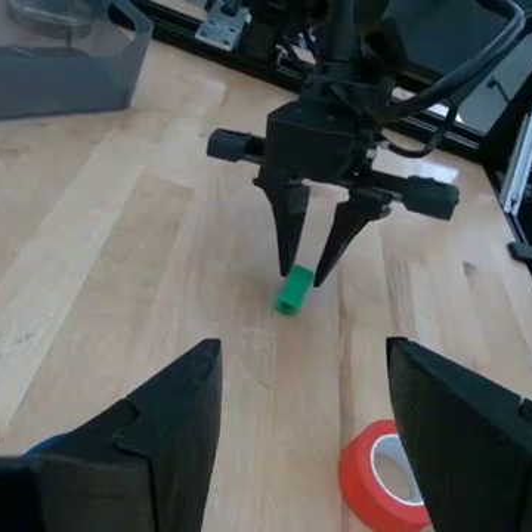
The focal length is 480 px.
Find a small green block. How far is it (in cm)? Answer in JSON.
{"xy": [299, 282], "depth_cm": 36.1}
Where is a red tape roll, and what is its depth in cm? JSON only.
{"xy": [374, 441], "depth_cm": 27.9}
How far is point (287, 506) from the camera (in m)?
0.261
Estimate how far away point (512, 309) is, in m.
0.460
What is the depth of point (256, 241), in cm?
40.5
